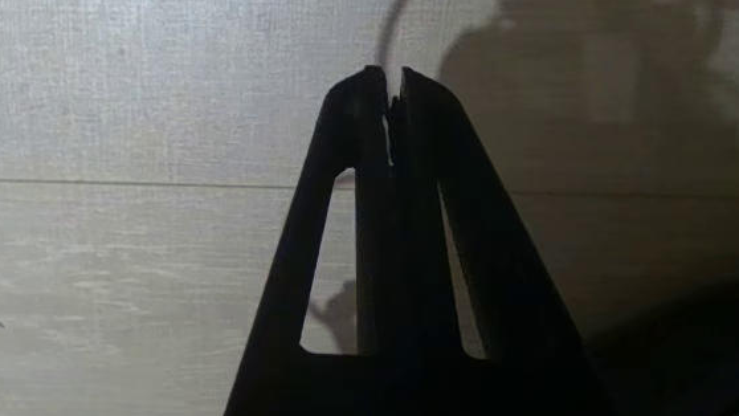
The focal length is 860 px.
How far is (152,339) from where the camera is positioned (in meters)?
0.561

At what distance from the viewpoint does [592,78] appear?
504 mm

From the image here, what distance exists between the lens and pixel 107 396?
0.578 meters

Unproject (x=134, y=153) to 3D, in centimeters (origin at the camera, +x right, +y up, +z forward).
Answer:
(-14.1, 3.4, 50.8)

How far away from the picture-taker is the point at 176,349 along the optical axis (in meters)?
0.565

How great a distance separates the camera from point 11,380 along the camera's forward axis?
57.0 cm

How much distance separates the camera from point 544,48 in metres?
0.495

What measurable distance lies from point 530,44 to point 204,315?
0.263 metres

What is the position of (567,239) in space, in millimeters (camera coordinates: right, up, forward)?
(122, -17, 545)

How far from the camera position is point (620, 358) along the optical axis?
1.898 feet

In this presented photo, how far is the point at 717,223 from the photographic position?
0.545 m

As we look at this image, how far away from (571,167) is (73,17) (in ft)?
1.001

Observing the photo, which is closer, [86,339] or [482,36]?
[482,36]

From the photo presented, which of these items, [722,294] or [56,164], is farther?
[722,294]

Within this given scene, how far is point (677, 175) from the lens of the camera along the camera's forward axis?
0.531 m

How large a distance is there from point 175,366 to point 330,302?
11.4 cm

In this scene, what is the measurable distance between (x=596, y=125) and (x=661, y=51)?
55mm

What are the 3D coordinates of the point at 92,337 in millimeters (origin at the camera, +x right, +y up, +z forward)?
(-180, -83, 558)

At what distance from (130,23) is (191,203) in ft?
0.378

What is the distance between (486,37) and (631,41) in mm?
83

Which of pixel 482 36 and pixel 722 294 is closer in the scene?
pixel 482 36
